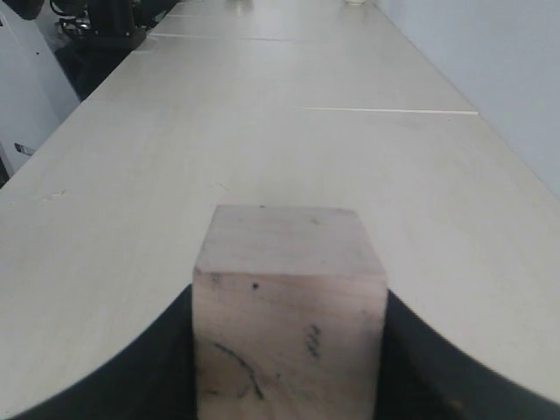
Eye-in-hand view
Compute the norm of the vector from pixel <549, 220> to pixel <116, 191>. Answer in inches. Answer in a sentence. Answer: The estimated distance from pixel <116, 191> to pixel <549, 220> is 20.3in.
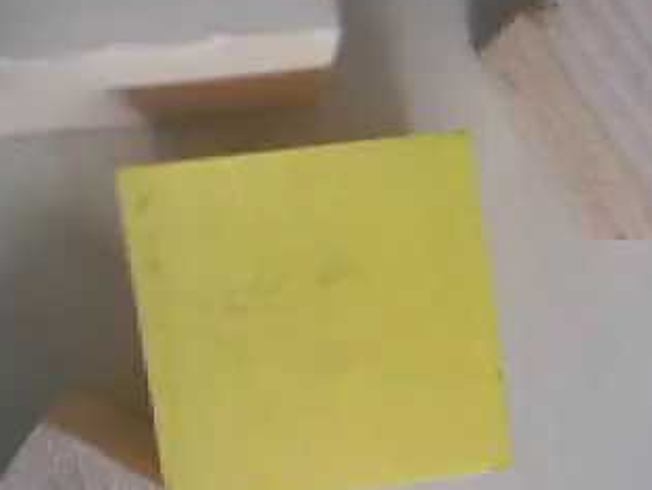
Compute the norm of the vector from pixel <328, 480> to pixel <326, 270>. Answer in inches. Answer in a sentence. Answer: The estimated distance from pixel <326, 270> to pixel <328, 480> is 1.4in.
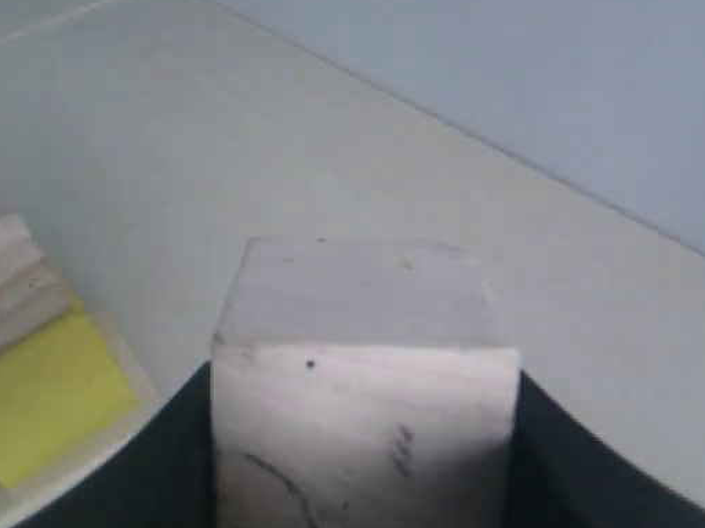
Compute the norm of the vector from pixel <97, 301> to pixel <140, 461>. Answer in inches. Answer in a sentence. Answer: The estimated distance from pixel <140, 461> to pixel <97, 301> is 16.4in.
